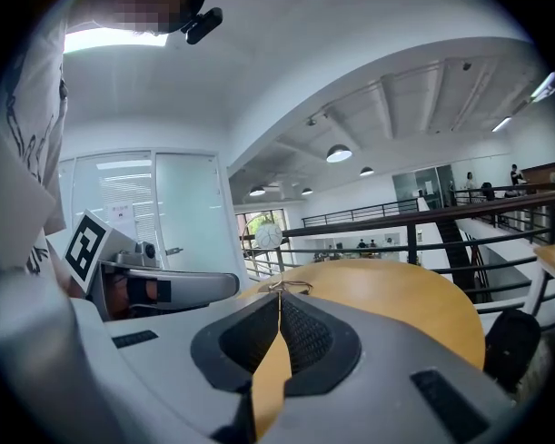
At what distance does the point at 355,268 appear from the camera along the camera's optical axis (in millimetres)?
716

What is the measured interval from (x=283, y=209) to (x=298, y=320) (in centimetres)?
668.5

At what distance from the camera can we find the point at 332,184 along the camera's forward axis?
608.6cm

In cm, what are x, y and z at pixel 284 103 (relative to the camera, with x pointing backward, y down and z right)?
(-120.3, -125.8, 7.2)

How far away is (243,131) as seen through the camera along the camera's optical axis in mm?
1754

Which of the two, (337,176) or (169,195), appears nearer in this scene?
(169,195)

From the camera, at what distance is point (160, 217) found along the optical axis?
1.40 m

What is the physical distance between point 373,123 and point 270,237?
5.30 m

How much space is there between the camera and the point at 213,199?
1.92 m

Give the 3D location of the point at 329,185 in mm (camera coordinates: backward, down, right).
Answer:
(-6159, -1731, 2445)

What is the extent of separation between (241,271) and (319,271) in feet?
4.98

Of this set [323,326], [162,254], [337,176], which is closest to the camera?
[323,326]

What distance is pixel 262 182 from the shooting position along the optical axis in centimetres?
538.5

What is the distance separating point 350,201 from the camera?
5897 millimetres

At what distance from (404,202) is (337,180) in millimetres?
3075

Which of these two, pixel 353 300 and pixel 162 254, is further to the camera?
pixel 162 254

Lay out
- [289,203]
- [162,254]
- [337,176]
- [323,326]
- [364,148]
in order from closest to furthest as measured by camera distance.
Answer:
1. [323,326]
2. [162,254]
3. [364,148]
4. [337,176]
5. [289,203]

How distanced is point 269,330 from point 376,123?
559.7cm

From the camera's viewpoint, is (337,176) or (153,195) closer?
(153,195)

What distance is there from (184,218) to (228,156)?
1206mm

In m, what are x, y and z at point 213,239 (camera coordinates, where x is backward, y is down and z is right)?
(-1.830, 0.241, -0.898)

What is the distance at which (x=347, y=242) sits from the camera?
6497mm

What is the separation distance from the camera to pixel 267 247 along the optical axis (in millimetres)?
612
